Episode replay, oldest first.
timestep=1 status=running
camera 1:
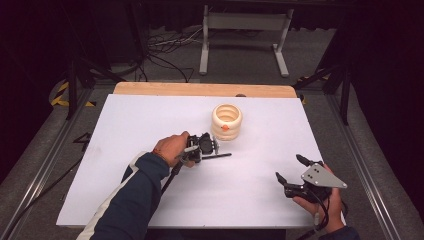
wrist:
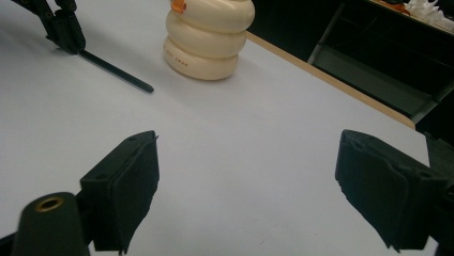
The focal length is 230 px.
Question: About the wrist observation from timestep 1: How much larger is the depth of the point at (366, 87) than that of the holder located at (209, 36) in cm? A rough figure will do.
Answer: ~136 centimetres

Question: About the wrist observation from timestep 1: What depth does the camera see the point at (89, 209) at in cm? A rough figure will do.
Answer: ~6 centimetres

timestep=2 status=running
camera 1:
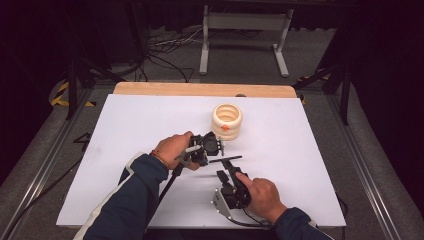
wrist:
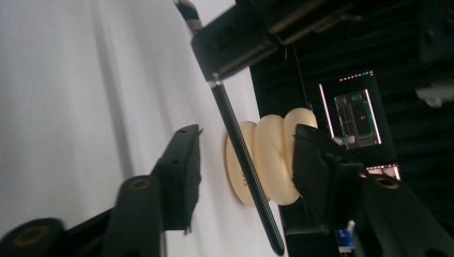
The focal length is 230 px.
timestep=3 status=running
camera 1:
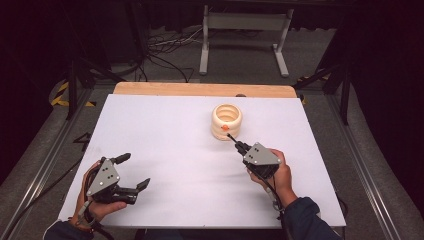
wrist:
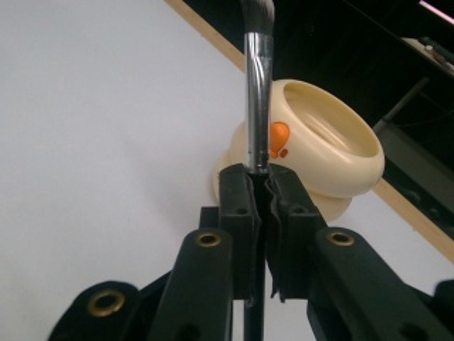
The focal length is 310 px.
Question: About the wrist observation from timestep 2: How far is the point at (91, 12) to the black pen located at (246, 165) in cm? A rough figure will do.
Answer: ~12 centimetres

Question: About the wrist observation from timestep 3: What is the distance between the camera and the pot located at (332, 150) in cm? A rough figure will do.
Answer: ~18 centimetres

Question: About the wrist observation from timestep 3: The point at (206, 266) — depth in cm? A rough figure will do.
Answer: ~6 centimetres

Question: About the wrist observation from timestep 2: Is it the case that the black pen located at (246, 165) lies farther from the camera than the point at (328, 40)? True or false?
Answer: False

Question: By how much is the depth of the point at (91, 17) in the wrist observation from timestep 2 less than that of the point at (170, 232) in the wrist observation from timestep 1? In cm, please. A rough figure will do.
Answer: 3 centimetres

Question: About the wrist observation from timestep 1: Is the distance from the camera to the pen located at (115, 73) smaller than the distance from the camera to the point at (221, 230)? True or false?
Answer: False

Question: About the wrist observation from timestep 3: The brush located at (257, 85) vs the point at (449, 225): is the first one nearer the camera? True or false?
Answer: True

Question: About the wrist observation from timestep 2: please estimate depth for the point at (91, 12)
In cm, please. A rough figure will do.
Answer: ~13 centimetres

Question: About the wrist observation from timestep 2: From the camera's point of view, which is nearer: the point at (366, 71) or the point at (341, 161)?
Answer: The point at (341, 161)

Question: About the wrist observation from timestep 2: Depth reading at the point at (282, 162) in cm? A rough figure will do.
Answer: ~22 centimetres

